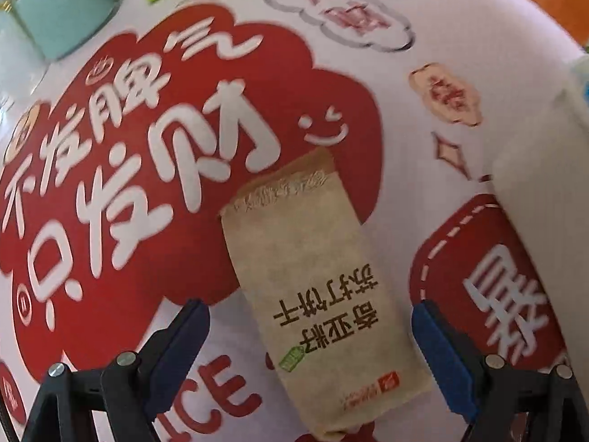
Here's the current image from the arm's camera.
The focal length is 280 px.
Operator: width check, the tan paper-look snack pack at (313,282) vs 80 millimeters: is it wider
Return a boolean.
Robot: false
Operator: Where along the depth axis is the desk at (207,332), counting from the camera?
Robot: 108 millimeters
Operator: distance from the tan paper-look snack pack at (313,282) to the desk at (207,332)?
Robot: 50 millimeters
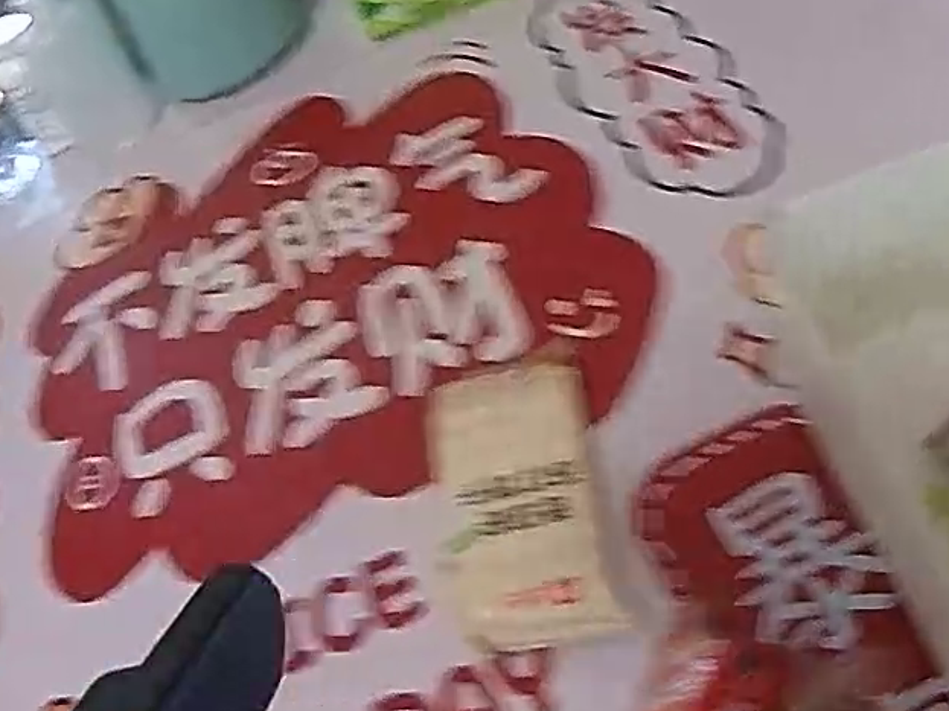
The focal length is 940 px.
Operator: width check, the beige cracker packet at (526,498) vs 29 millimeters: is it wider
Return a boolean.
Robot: true
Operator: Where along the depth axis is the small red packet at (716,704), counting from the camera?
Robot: 266 millimeters
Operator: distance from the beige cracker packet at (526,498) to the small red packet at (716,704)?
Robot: 110 millimeters
